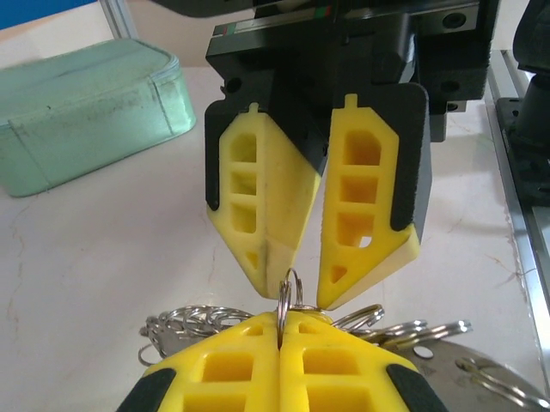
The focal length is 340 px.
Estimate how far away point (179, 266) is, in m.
0.28
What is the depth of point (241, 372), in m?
0.07
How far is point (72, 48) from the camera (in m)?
0.68
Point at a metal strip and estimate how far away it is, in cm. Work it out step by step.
Location: (115, 16)
Edges: (108, 22), (130, 14)
Size in the image = sqrt((130 - 108)^2 + (22 - 14)^2) = 23 px
Real size: about 5.2 cm
Depth = focal length * real size / size in the image = 340 * 5.2 / 23 = 76.9 cm
